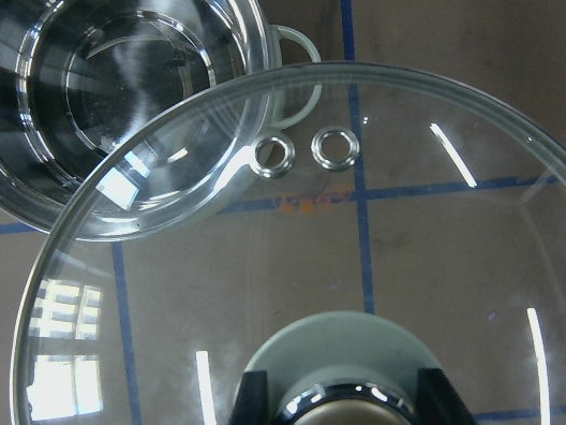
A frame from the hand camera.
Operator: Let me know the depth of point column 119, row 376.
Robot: 21.2cm
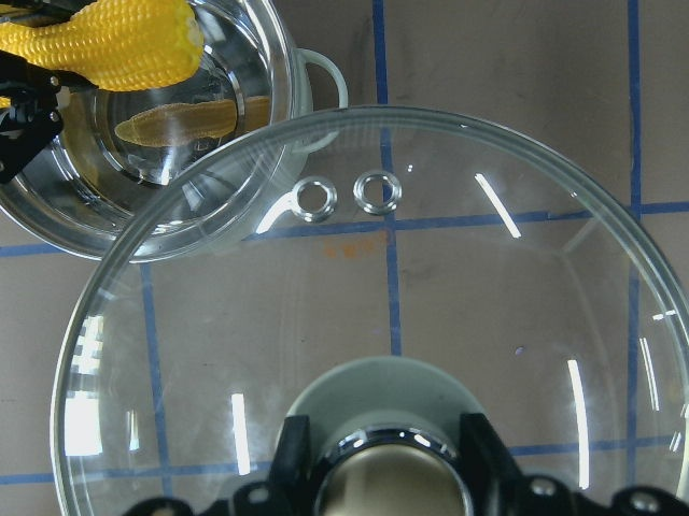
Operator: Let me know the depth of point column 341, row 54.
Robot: 46.2cm
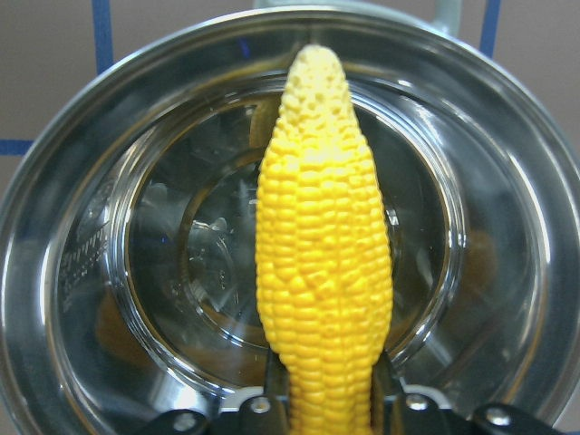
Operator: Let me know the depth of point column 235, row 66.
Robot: 15.2cm
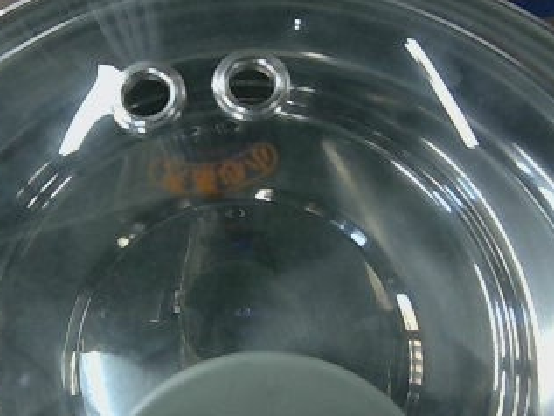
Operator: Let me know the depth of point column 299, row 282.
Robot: 27.9cm
